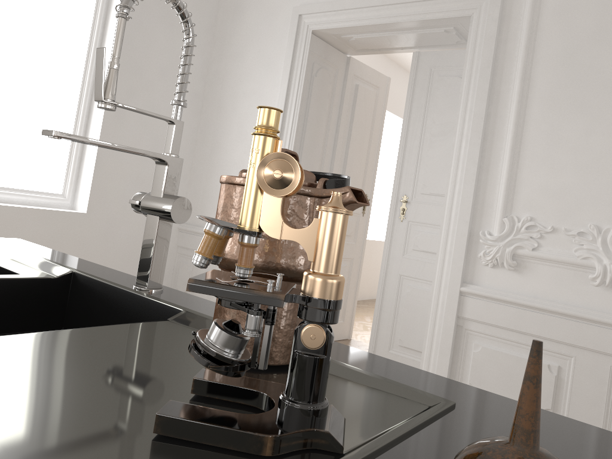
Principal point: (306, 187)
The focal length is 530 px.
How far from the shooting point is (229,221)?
671 millimetres

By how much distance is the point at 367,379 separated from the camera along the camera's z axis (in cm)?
67

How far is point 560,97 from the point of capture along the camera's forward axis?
2.87m

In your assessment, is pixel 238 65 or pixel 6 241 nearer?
pixel 6 241

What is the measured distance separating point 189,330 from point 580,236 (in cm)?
248

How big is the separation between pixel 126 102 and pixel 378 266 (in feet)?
15.0

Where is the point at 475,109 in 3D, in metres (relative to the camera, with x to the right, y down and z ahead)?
(0.99, -0.46, 3.08)

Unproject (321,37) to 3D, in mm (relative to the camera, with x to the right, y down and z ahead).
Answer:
(118, -1156, 4076)

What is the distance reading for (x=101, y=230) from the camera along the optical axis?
386 cm

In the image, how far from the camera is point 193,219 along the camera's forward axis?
14.4 ft

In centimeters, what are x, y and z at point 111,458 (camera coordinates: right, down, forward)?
(-14, 20, 39)

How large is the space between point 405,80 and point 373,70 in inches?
119

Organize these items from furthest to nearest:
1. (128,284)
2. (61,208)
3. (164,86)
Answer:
1. (164,86)
2. (61,208)
3. (128,284)

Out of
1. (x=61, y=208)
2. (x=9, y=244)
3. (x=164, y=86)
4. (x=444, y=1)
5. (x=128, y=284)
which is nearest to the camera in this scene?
(x=128, y=284)

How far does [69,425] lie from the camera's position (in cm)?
43

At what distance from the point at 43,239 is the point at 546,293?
311 cm

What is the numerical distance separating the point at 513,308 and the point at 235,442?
2.73 metres

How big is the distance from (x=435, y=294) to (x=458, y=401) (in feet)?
8.44

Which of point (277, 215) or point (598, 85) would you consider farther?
point (598, 85)

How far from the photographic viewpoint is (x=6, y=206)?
3.31m

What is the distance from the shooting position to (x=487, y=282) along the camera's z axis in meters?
2.97

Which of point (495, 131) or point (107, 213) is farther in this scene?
point (107, 213)

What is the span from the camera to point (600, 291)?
2644 mm
